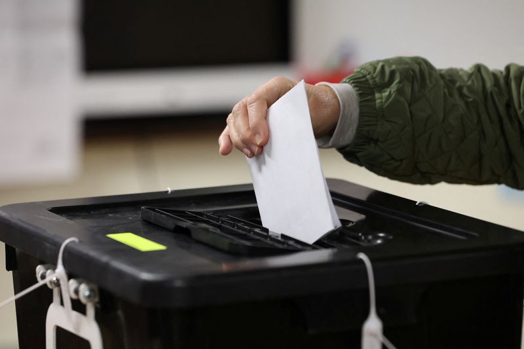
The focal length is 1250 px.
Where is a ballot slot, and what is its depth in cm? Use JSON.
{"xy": [251, 230], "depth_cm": 138.5}
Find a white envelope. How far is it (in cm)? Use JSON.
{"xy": [292, 173], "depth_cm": 137.3}
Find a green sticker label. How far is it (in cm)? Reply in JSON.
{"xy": [136, 241], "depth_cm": 127.7}
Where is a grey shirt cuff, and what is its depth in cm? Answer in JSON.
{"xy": [344, 117], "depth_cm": 157.3}
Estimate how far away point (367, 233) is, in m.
1.378
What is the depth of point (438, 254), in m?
1.227
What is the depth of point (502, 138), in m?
1.696
